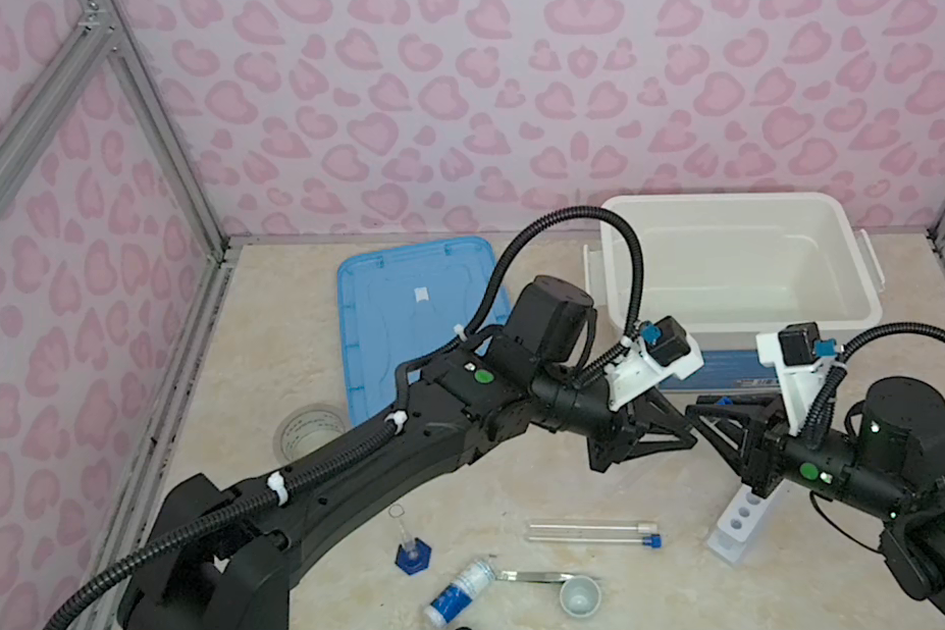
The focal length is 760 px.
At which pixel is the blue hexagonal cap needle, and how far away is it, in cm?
(411, 556), 89.2 cm
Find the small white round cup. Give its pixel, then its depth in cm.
(580, 596), 85.6 cm
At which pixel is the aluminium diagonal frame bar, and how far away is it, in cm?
(90, 46), 89.1 cm
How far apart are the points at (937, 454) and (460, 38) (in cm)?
75.2
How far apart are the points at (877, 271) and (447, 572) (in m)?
0.639
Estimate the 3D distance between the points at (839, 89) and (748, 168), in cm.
17.0
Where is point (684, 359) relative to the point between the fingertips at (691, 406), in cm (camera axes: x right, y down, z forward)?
-2.0, -5.1, -7.2
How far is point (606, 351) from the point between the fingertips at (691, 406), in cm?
13.6
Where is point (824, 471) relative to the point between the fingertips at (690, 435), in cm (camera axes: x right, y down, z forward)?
9.3, 1.3, -9.9
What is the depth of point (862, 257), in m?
0.970
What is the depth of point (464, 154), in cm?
114.6
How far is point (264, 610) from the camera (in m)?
0.440
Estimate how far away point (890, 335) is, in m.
0.644
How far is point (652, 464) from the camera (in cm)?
97.2
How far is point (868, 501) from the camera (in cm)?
62.8
